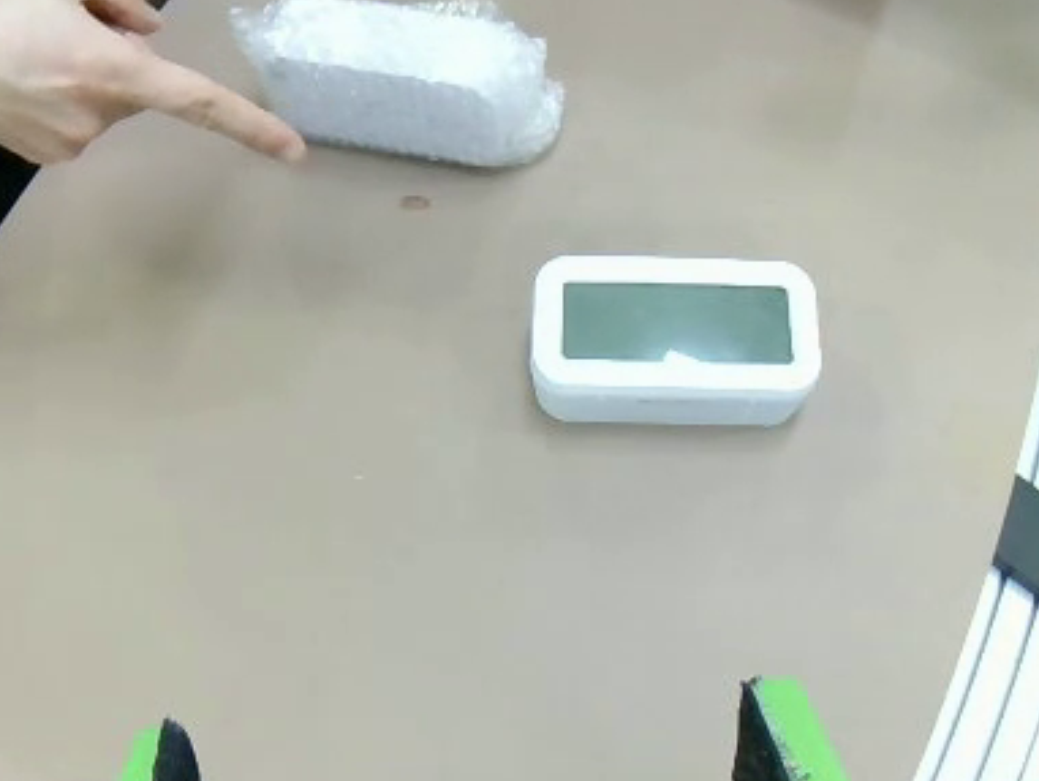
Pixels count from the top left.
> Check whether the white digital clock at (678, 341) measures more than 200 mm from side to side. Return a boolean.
false
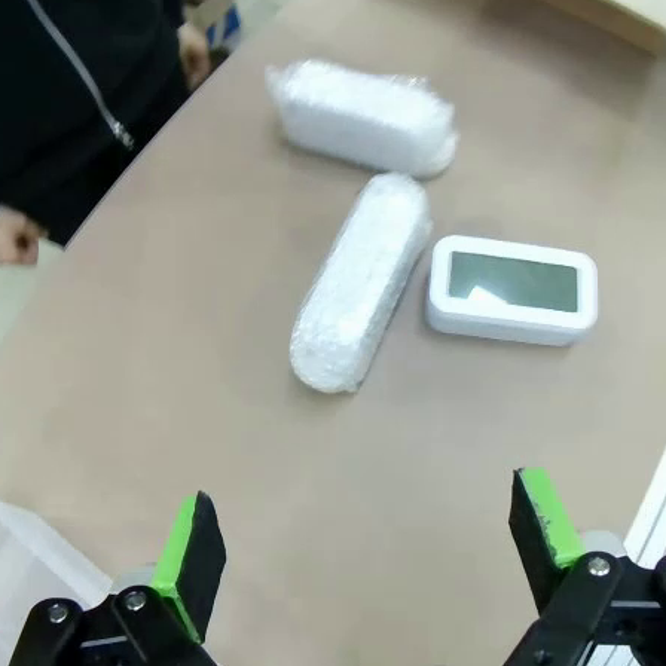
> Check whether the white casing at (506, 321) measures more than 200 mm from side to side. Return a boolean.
false
